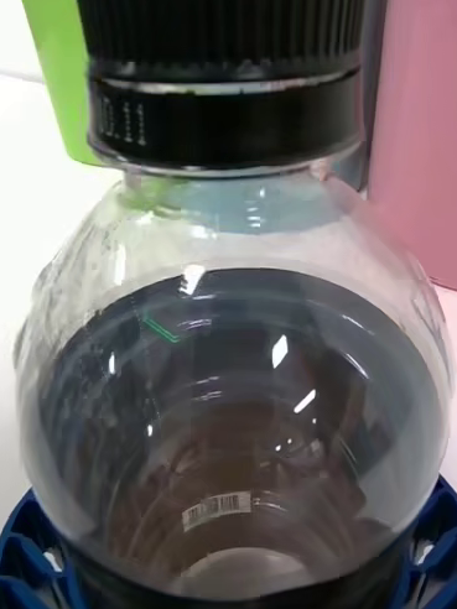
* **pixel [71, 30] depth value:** 351 mm
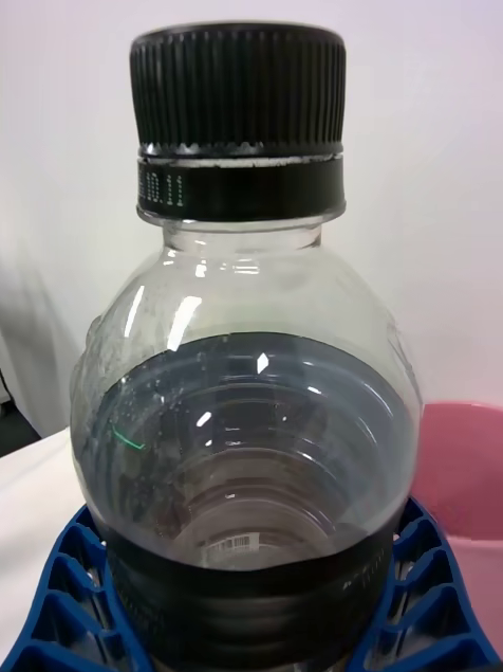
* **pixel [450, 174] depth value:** 318 mm
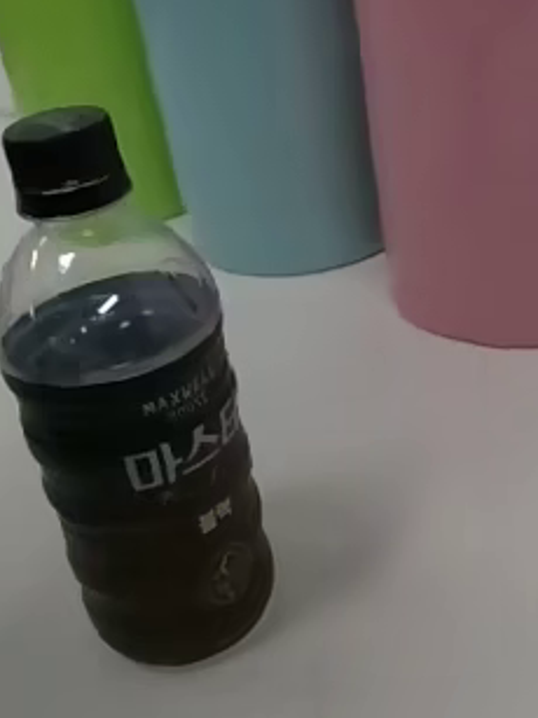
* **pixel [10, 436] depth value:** 452 mm
